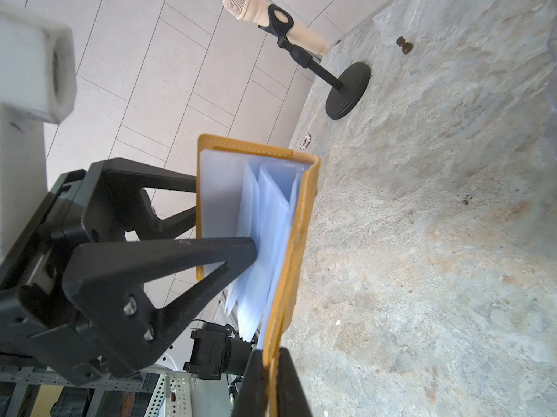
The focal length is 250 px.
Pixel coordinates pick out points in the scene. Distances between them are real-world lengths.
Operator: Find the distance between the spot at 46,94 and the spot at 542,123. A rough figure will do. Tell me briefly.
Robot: I get 37 cm.
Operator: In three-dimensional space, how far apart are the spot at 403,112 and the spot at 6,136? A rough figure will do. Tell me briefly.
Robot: ~45 cm
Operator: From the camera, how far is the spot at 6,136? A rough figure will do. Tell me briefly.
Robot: About 8 cm.
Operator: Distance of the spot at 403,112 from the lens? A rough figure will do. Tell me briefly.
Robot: I'd say 40 cm.
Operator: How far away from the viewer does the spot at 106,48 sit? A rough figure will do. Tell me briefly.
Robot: Roughly 59 cm from the viewpoint.
